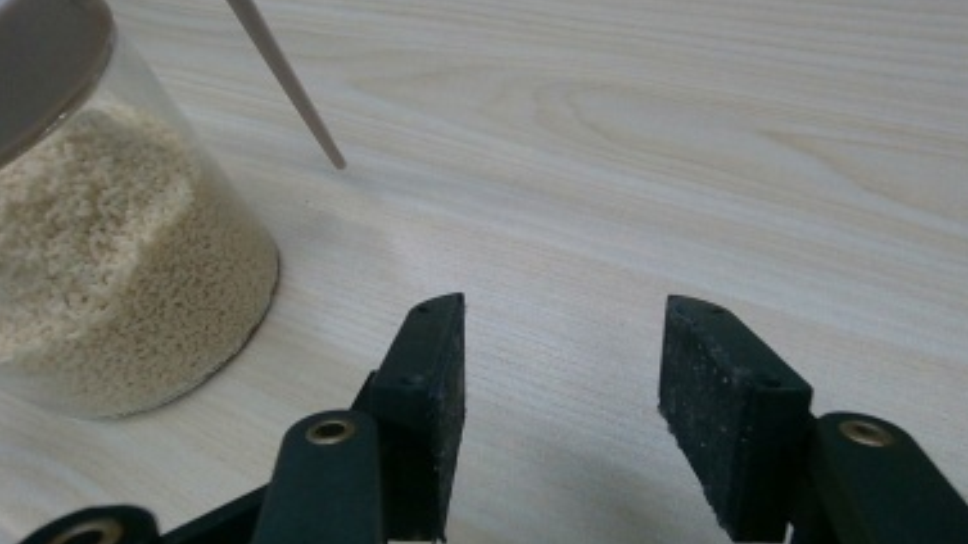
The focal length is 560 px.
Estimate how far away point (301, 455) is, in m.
0.06
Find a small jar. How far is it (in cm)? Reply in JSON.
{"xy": [127, 250], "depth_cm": 12.2}
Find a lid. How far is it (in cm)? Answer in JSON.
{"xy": [44, 34], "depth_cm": 9.5}
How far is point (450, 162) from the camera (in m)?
0.20
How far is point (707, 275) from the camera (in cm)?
15.8
